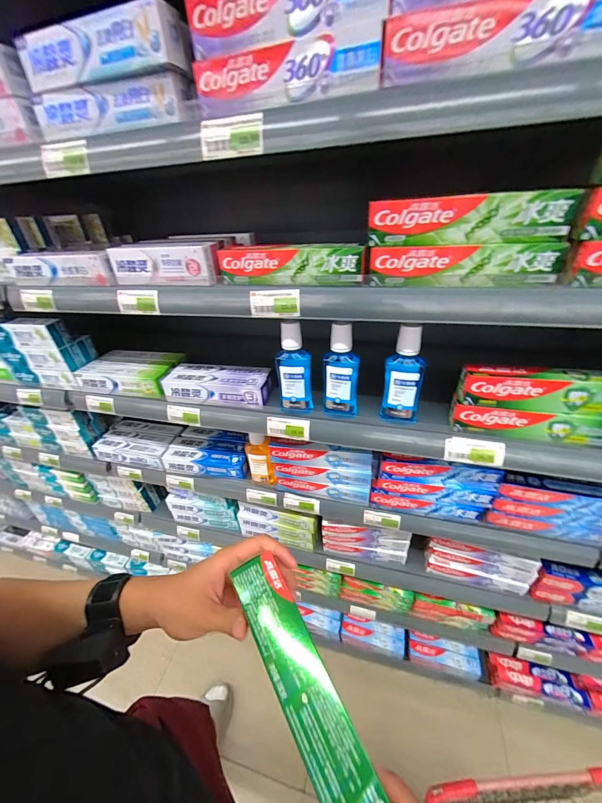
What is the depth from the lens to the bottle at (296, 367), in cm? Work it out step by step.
Opposite edges: (290, 321), (296, 410)
Real size parallel to the image plane ≈ 16.9 cm
Size in pixels = √((296 - 290)² + (410 - 321)²) = 89 px
Focal length ≈ 310 px
Depth = focal length · real size / size in pixels = 310 · 16.9 / 89 = 58.9 cm
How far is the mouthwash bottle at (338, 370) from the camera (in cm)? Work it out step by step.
Opposite edges: (341, 322), (341, 416)
Real size parallel to the image plane ≈ 17.1 cm
Size in pixels = 416 - 322 = 94 px
Depth = focal length · real size / size in pixels = 310 · 17.1 / 94 = 56.4 cm
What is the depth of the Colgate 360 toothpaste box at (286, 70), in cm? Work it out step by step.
Opposite edges: (196, 88), (381, 55)
Real size parallel to the image plane ≈ 21.9 cm
Size in pixels = √((381 - 196)² + (88 - 55)²) = 188 px
Depth = focal length · real size / size in pixels = 310 · 21.9 / 188 = 36.1 cm
